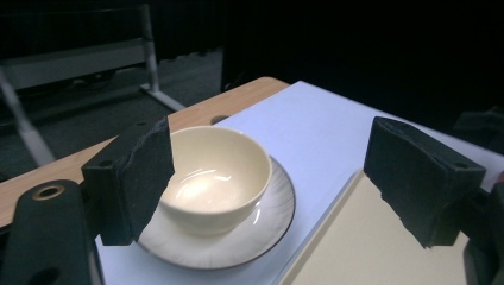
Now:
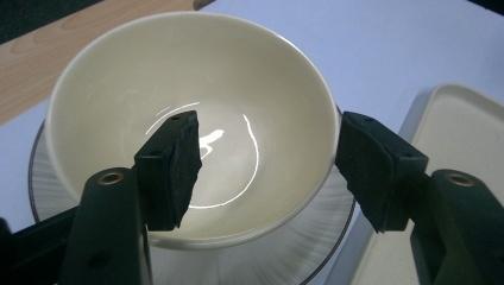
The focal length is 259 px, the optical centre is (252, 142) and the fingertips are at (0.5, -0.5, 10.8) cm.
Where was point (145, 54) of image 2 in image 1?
[181, 147]
